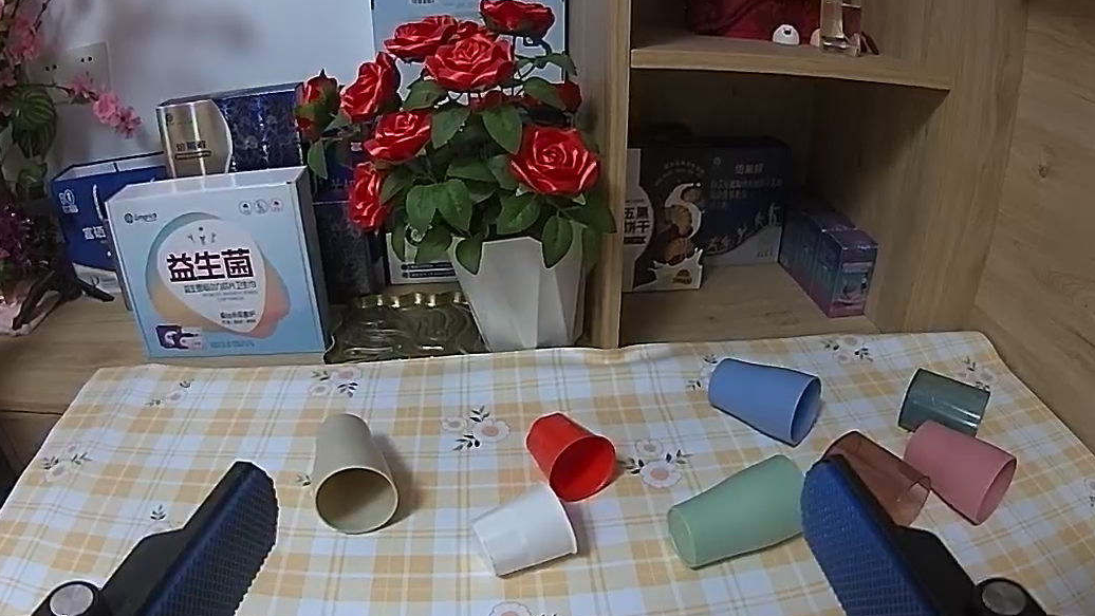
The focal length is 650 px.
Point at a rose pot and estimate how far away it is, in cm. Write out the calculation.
Location: (524, 301)
Opposite edges: (467, 298), (580, 288)
Size in the image = sqrt((580 - 467)^2 + (298 - 288)^2) = 113 px
Physical size: about 13.0 cm
Distance = focal length * physical size / size in the image = 650 * 13.0 / 113 = 74.8 cm
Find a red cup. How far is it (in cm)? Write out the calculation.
Location: (577, 463)
Opposite edges: (550, 414), (597, 492)
Size in the image = sqrt((597 - 550)^2 + (492 - 414)^2) = 91 px
Physical size: about 8.4 cm
Distance = focal length * physical size / size in the image = 650 * 8.4 / 91 = 60.0 cm
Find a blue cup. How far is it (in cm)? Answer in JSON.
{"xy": [777, 402], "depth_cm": 59.6}
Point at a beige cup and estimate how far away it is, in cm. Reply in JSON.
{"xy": [341, 440], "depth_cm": 53.7}
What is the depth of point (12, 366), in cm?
76.9
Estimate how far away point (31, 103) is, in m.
0.793
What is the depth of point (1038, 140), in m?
0.622
